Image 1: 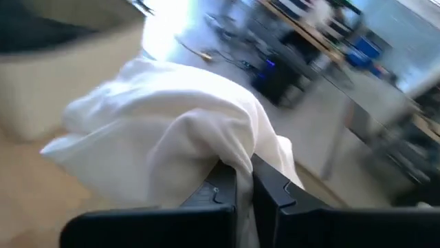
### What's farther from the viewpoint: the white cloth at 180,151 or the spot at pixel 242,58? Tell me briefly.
Looks like the spot at pixel 242,58.

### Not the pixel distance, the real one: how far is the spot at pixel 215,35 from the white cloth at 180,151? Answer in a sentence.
That's roughly 3.50 metres.

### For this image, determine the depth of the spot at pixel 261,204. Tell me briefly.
Looks like 0.07 metres.

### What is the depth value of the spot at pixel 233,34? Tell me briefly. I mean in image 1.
Looks like 3.40 metres.

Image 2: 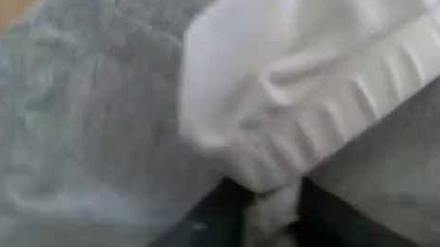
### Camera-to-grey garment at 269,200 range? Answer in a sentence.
That's 0.09 metres.

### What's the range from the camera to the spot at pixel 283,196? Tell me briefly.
Roughly 0.09 metres from the viewpoint.

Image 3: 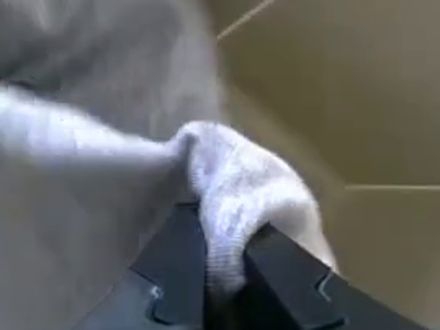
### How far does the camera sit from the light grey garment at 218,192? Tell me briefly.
About 0.09 metres from the camera.

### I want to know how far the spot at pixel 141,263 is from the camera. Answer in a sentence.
It's 0.08 metres away.

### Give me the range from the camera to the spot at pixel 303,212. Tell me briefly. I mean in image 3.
Close to 0.10 metres.

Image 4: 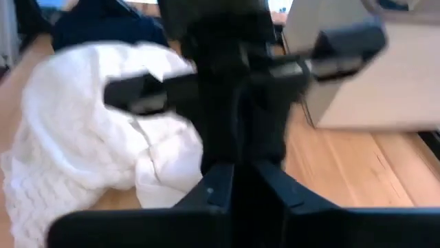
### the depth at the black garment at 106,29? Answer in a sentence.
The black garment at 106,29 sits about 0.40 metres away.

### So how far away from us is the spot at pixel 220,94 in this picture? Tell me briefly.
0.12 metres from the camera.

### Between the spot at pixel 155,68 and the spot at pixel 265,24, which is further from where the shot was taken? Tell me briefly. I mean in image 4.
Probably the spot at pixel 155,68.

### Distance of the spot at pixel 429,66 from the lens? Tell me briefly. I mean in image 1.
Around 3.43 metres.

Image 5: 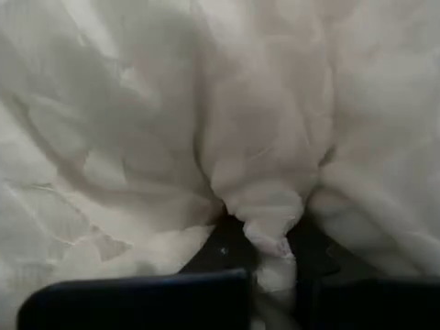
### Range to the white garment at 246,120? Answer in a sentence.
It's about 0.10 metres away.

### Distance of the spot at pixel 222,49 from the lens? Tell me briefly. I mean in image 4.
0.12 metres, roughly.

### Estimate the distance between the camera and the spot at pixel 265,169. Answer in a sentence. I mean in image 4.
I'd say 0.09 metres.

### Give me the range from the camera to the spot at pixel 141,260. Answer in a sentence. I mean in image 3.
I'd say 0.08 metres.

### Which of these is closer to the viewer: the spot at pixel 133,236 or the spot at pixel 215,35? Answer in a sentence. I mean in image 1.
The spot at pixel 133,236 is nearer.

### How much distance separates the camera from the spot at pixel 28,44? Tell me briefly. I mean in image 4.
Looks like 0.45 metres.

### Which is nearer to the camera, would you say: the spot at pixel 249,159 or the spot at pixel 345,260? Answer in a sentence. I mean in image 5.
The spot at pixel 345,260 is the nearer one.

